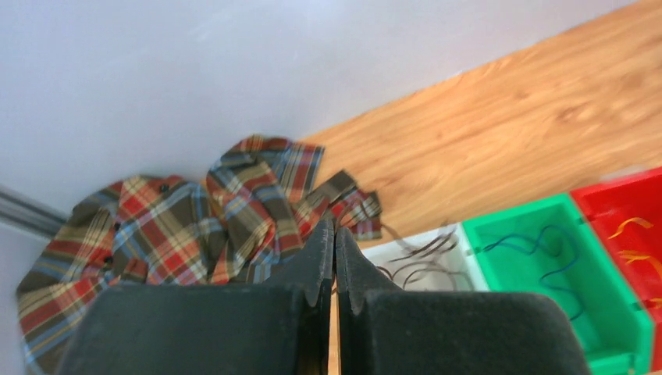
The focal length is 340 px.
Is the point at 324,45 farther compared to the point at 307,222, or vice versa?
the point at 307,222

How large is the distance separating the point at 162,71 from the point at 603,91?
61.8 cm

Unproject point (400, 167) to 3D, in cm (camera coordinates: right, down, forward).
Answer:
(9.4, -3.5, 50.5)

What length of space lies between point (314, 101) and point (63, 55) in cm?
29.5

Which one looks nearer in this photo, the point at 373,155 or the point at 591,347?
the point at 591,347

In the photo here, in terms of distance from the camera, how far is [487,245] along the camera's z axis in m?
0.42

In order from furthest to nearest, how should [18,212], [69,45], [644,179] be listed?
[18,212]
[644,179]
[69,45]

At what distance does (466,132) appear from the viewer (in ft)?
1.69

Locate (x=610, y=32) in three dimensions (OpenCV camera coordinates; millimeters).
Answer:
(455, -264, 556)

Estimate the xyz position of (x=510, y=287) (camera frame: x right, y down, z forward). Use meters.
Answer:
(0.206, 0.114, 0.399)

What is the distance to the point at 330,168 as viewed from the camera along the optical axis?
524mm

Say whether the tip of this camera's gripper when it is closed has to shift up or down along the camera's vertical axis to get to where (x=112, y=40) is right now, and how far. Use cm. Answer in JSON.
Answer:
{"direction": "up", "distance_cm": 17.1}

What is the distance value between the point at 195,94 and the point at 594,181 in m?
0.53

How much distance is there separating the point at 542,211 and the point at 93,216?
57.0 centimetres

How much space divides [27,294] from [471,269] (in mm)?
529

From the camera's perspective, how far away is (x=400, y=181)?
493 millimetres

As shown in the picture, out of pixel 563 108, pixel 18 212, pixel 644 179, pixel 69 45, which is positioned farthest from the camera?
pixel 563 108

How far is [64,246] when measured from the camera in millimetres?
457

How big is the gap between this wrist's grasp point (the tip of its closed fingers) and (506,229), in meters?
0.31

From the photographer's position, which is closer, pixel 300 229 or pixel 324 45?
pixel 324 45

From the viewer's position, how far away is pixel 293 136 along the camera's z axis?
54.7cm

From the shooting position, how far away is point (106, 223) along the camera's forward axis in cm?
47.2

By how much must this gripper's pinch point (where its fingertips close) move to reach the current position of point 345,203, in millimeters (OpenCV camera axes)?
(13, -1, 327)

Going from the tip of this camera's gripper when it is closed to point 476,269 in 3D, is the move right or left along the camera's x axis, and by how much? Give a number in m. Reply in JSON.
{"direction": "right", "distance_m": 0.144}

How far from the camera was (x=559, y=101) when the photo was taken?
511 mm

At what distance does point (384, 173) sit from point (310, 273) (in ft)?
1.39

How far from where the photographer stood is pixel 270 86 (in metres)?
0.45
